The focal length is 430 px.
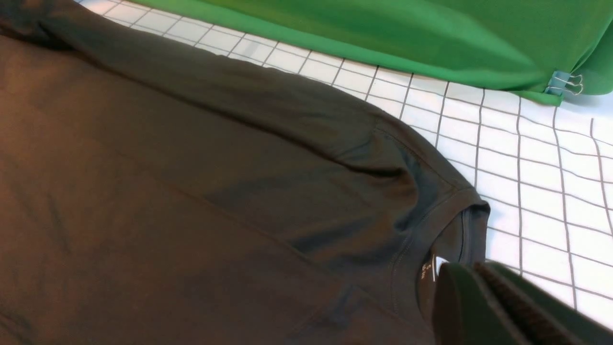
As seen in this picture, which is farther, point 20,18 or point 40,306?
point 20,18

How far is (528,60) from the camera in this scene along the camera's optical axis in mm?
555

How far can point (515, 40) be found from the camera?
54.4cm

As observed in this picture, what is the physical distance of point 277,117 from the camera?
49.6 cm

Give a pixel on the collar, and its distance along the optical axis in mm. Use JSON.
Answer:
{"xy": [455, 225], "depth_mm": 425}

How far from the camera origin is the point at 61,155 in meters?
0.432

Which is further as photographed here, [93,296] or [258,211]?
[258,211]

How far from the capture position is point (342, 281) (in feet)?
1.231

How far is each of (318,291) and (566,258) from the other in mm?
249

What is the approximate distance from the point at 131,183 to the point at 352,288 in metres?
0.232

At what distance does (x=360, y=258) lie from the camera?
0.391 meters

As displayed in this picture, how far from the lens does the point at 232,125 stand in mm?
488

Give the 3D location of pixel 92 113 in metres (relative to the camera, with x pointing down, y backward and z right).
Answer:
(-0.073, -0.477, -0.243)

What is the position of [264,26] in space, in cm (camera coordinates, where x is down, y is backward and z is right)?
(-21.9, -61.8, -7.3)

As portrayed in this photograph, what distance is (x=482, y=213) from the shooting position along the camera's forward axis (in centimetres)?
44.4

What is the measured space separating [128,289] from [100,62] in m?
0.308

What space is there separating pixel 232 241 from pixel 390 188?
17.0 centimetres

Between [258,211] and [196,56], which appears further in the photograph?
[196,56]
